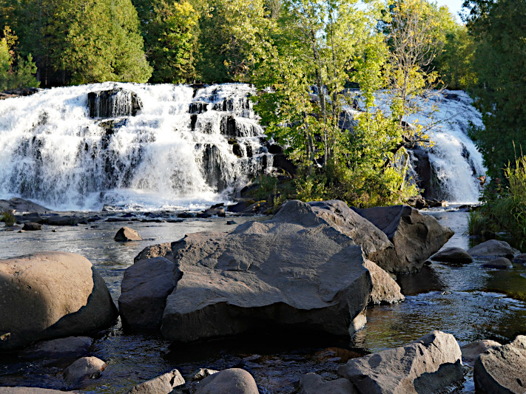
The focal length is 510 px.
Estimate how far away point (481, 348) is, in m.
4.18
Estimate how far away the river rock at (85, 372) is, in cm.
404.3
